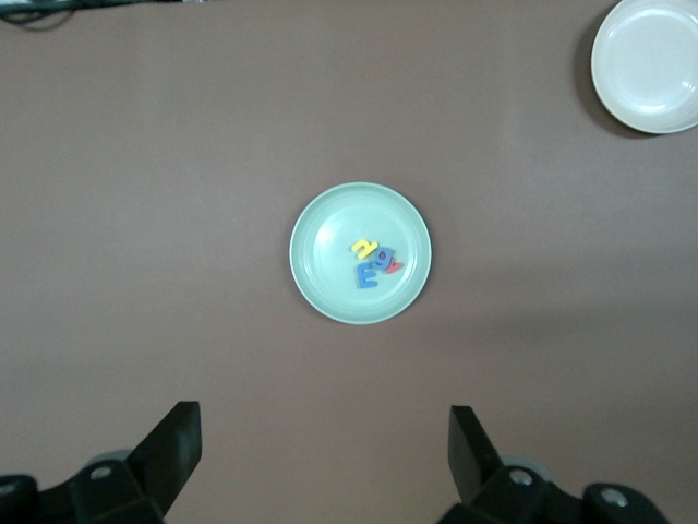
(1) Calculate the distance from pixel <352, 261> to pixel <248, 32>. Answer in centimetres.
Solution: Straight line: 36.5 cm.
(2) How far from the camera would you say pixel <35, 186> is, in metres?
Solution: Close to 0.625 m.
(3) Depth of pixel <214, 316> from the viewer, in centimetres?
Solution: Roughly 63.3 cm.
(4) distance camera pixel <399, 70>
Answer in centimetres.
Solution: About 60.8 cm.
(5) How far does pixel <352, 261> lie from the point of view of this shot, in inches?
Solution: About 24.4 in from the camera.
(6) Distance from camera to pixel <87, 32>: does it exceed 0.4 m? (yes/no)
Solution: yes
